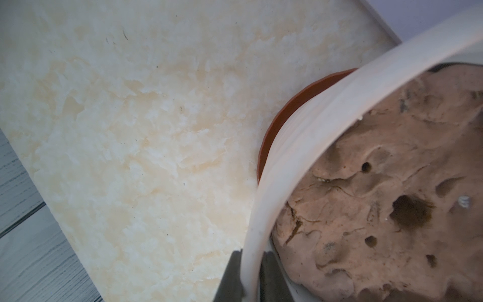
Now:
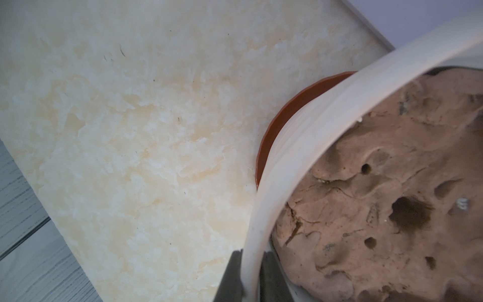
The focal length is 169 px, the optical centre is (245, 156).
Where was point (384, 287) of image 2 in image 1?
[385, 285]
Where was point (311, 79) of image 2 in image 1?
[318, 74]
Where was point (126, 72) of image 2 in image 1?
[129, 56]
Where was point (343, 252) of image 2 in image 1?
[344, 250]
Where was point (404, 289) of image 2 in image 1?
[404, 287]
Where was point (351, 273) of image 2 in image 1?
[352, 272]
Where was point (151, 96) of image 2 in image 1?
[154, 83]
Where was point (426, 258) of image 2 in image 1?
[427, 256]
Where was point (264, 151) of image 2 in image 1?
[267, 145]
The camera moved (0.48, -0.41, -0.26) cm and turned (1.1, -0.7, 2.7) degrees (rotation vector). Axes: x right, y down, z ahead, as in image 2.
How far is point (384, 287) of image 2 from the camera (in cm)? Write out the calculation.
Match in image 1: (385, 285)
Lens distortion: small, but non-square pixels can throw off triangulation
Depth by eye ~ 11.3 cm
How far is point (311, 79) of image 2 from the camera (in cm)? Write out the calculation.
Match in image 1: (318, 74)
Lens distortion: small, but non-square pixels can throw off triangulation
Depth by eye ~ 19.2 cm
